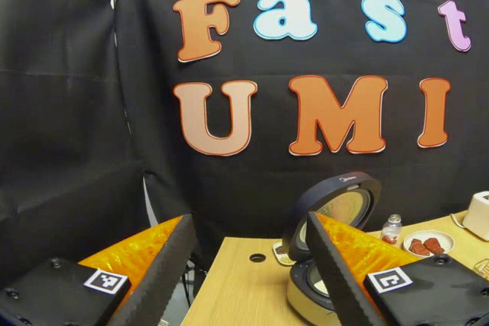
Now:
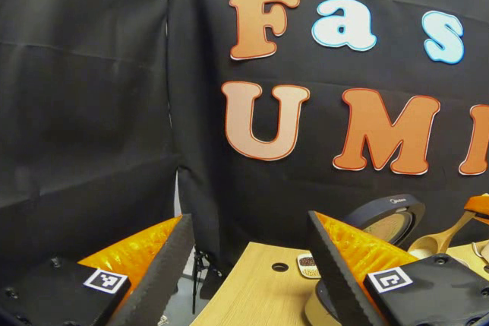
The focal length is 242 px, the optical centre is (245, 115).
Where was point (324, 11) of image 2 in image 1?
[264, 6]
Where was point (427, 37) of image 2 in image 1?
[368, 19]
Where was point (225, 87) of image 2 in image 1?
[177, 90]
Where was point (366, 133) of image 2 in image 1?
[317, 118]
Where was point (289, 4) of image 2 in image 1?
[230, 3]
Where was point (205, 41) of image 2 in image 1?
[153, 47]
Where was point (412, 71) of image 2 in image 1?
[356, 53]
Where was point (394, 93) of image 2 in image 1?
[340, 77]
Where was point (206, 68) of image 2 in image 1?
[157, 74]
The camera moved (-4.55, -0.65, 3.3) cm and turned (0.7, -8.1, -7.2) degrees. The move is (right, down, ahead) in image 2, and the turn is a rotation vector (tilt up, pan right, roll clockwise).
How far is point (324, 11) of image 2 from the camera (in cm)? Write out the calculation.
In image 1: (264, 6)
Lens distortion: too large to triangulate
Estimated depth ≈ 79.5 cm
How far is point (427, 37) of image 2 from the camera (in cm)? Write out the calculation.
In image 1: (368, 19)
Lens distortion: too large to triangulate
Estimated depth ≈ 67.2 cm
